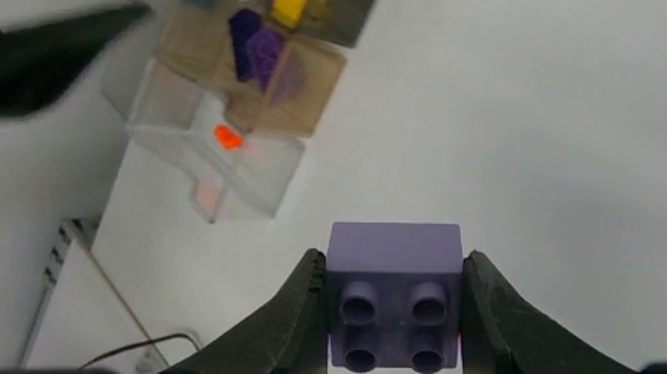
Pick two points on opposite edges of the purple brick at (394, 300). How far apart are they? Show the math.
Actual size ≈ 3.4 cm
Edges: (394, 223), (394, 367)
Size in pixels = 367 - 223 = 144 px
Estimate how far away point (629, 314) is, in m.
0.333
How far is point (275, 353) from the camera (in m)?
0.080
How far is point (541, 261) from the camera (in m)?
0.366
